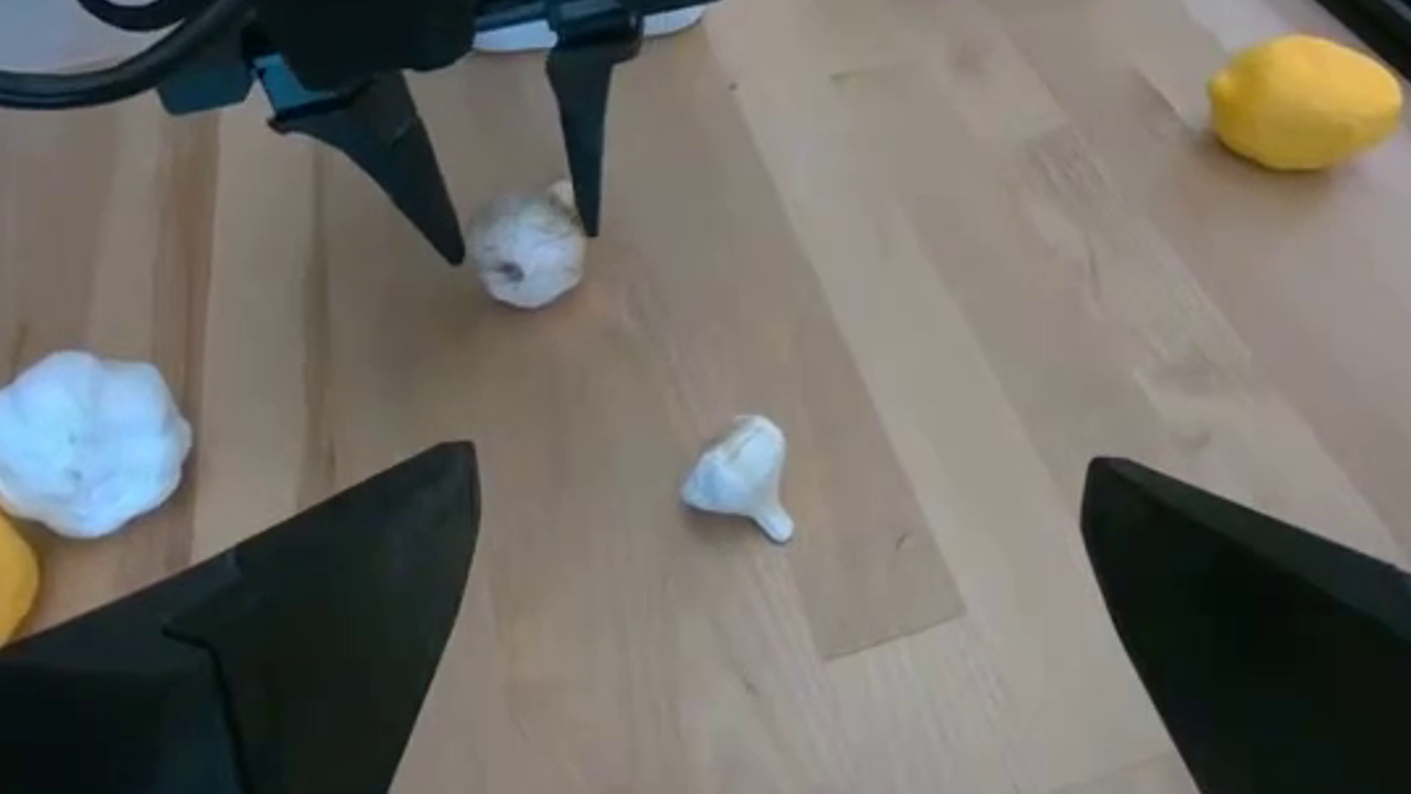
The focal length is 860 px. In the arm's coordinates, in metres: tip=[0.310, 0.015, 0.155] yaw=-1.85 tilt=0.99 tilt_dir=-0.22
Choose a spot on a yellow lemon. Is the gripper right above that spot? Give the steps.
Yellow lemon: pixel (1304, 98)
Going straight down, the gripper lands at: (800, 736)
Error right in the image ≈ 0.211 m
Error up in the image ≈ 0.221 m
Image right, in the arm's axes = (cos(yaw), sin(yaw)) = (cos(-1.85), sin(-1.85)) = (-0.276, -0.961)
Image up, in the arm's axes = (-sin(yaw), cos(yaw)) = (0.961, -0.276)
Move = error right × image right + error up × image up = 0.211 × (-0.276, -0.961) + 0.221 × (0.961, -0.276) = (0.154, -0.264) m
Goal = tip + move = (0.310, 0.015) + (0.154, -0.264) = (0.464, -0.249) m
Length of the move = √(0.154² + (-0.264)²) = 0.306 m
Lined up (within 0.02 m)? 0.306 ≥ 0.02, so no
